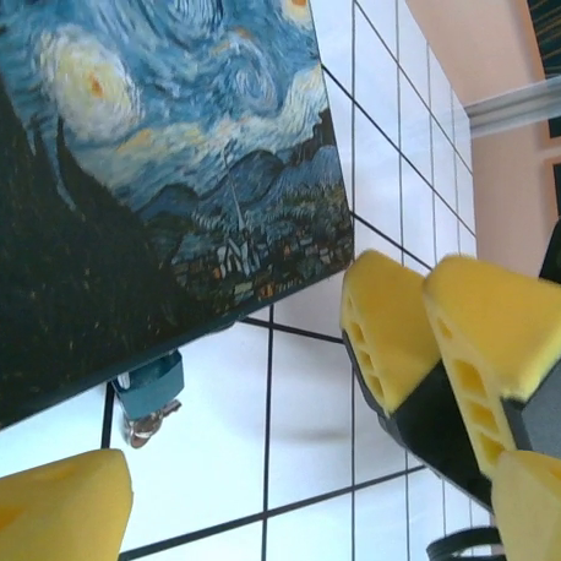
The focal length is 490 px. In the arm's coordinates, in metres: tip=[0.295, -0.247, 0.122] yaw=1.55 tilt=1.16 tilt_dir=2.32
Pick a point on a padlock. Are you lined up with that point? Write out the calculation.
Padlock: pixel (150, 390)
Where the gripper would land if it went straight down: (8, 447)
Offset right in the image ≈ 0.036 m
Offset up in the image ≈ 0.019 m
Image right, in the arm's axes = (cos(yaw), sin(yaw)) = (cos(1.55), sin(1.55)) = (0.021, 1.000)
Image up, in the arm's axes = (-sin(yaw), cos(yaw)) = (-1.000, 0.021)
Move = offset right × image right + offset up × image up = 0.036 × (0.021, 1.000) + 0.019 × (-1.000, 0.021) = (-0.018, 0.036) m
Goal = tip + move = (0.295, -0.247) + (-0.018, 0.036) = (0.277, -0.211) m
Distance to move = √((-0.018)² + 0.036²) = 0.040 m
Lined up (within 0.02 m)? 0.040 ≥ 0.02, so no
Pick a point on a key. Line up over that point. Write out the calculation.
Key: pixel (150, 424)
Where the gripper would land if it went straight down: (8, 447)
Offset right in the image ≈ 0.052 m
Offset up in the image ≈ 0.006 m
Image right, in the arm's axes = (cos(yaw), sin(yaw)) = (cos(1.55), sin(1.55)) = (0.021, 1.000)
Image up, in the arm's axes = (-sin(yaw), cos(yaw)) = (-1.000, 0.021)
Move = offset right × image right + offset up × image up = 0.052 × (0.021, 1.000) + 0.006 × (-1.000, 0.021) = (-0.005, 0.052) m
Goal = tip + move = (0.295, -0.247) + (-0.005, 0.052) = (0.290, -0.195) m
Distance to move = √((-0.005)² + 0.052²) = 0.052 m
Lined up before the move (within 0.02 m)? 0.052 ≥ 0.02, so no
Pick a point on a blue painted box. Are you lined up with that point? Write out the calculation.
Blue painted box: pixel (125, 158)
Where the gripper would land if it went straight down: (8, 447)
Offset right in the image ≈ -0.022 m, after correcting for the viewing angle (in raw pixels, the point is right of the landing spot)
Offset up in the image ≈ 0.067 m
Image right, in the arm's axes = (cos(yaw), sin(yaw)) = (cos(1.55), sin(1.55)) = (0.021, 1.000)
Image up, in the arm's axes = (-sin(yaw), cos(yaw)) = (-1.000, 0.021)
Move = offset right × image right + offset up × image up = -0.022 × (0.021, 1.000) + 0.067 × (-1.000, 0.021) = (-0.067, -0.021) m
Goal = tip + move = (0.295, -0.247) + (-0.067, -0.021) = (0.228, -0.268) m
Distance to move = √((-0.067)² + (-0.021)²) = 0.070 m
Lined up (within 0.02 m)? 0.070 ≥ 0.02, so no
